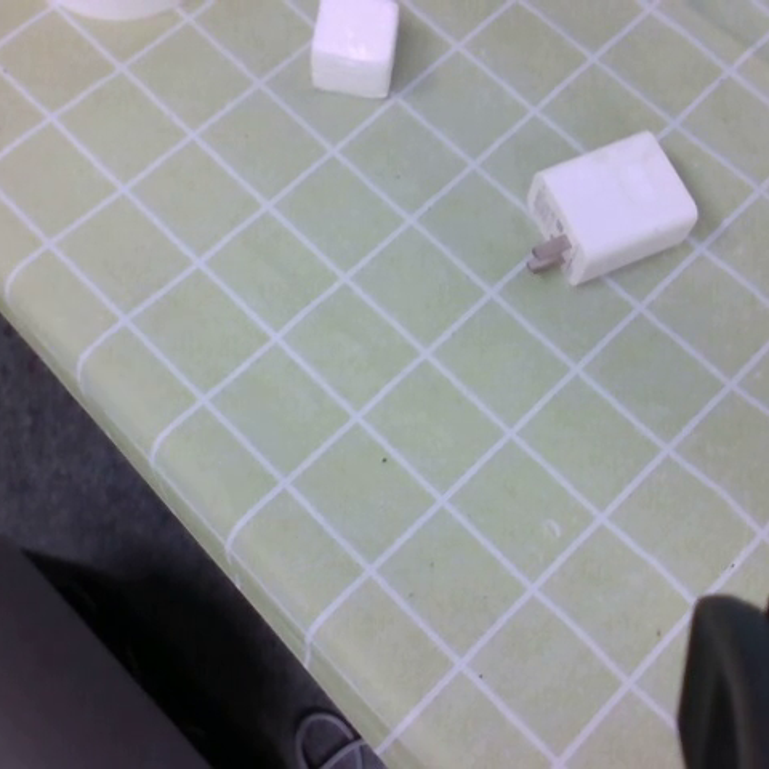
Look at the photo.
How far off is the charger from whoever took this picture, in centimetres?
38.6cm
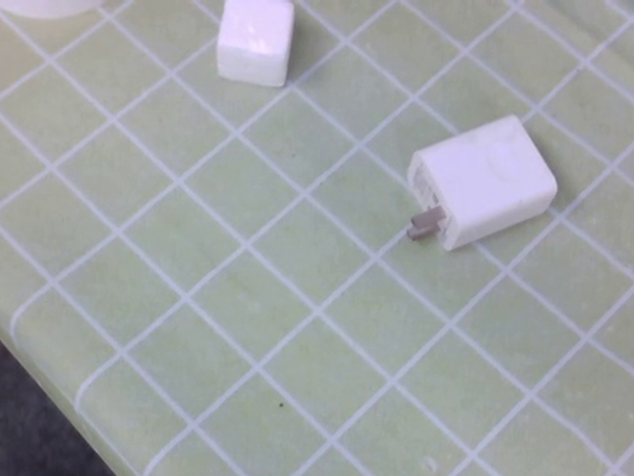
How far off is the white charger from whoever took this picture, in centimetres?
38.5cm
